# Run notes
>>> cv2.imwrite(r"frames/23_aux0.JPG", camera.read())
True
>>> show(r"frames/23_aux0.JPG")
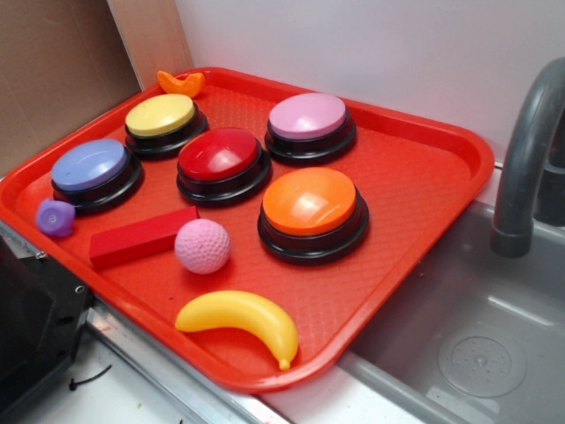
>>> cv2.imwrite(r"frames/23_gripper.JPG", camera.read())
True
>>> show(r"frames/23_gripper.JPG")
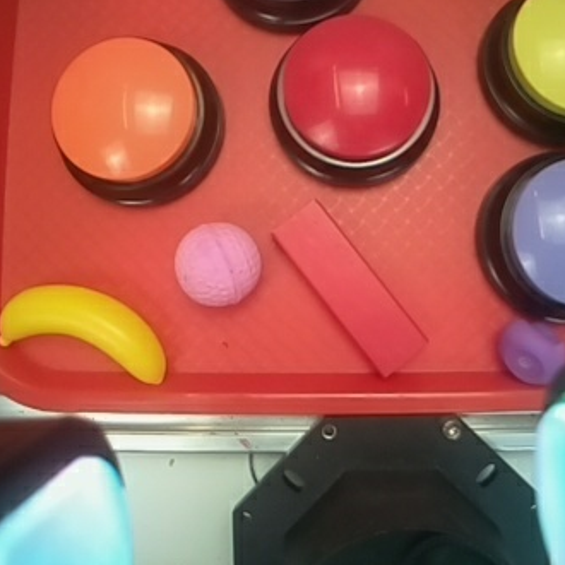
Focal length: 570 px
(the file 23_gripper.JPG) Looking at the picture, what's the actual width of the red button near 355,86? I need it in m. 0.076 meters
